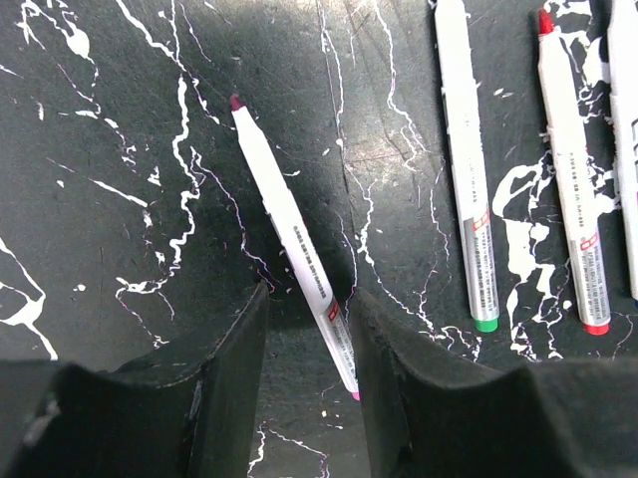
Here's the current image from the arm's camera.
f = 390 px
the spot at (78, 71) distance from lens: 11.0 cm
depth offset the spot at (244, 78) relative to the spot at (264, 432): -7.0 cm
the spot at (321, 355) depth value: 16.8 cm
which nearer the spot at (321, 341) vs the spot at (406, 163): The spot at (406, 163)
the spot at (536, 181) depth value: 14.2 cm
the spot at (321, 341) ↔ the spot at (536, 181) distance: 10.3 cm
